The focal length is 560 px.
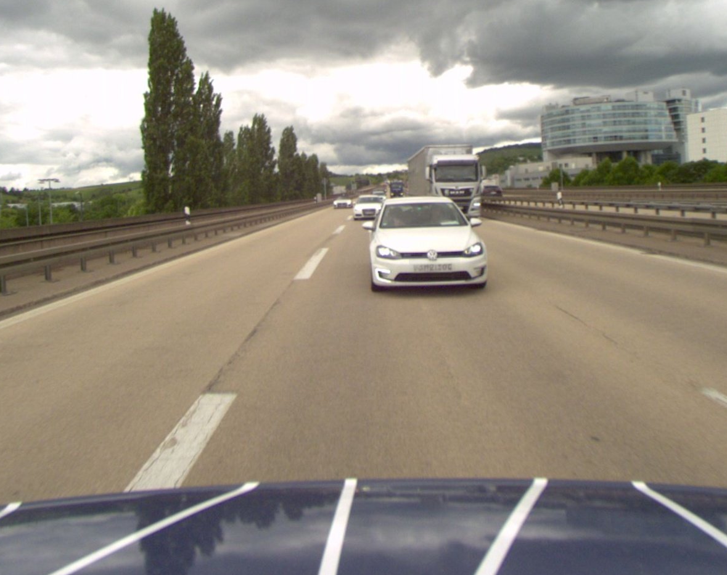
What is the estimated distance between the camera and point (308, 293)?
31.3 feet

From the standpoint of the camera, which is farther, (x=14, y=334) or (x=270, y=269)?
(x=270, y=269)

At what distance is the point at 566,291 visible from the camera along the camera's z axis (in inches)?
363

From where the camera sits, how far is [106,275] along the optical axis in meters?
12.2

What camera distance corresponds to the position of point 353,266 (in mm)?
13175

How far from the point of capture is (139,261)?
1437 centimetres

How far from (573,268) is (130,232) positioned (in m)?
12.1

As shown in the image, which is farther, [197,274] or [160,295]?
[197,274]

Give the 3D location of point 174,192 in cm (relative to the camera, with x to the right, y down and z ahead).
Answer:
(-1738, -876, 4988)

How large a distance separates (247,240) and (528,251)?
10.6 metres

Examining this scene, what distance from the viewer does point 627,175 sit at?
6909 cm

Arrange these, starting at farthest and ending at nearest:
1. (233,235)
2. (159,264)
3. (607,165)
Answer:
(607,165), (233,235), (159,264)

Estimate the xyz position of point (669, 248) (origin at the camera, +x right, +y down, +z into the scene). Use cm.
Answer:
(722, -100, 1350)

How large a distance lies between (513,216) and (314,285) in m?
21.4

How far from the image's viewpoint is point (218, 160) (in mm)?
59506

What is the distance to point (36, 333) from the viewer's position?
7.30 m

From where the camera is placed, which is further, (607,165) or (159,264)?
(607,165)

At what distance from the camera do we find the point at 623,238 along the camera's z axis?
1604 cm

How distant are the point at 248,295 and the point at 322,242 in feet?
32.0

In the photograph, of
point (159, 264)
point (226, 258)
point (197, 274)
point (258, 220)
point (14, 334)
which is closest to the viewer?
point (14, 334)

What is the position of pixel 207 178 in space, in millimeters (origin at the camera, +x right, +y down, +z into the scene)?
(-14629, -10160, 50729)

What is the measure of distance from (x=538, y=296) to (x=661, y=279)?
272cm

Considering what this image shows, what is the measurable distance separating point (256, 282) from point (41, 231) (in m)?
5.08
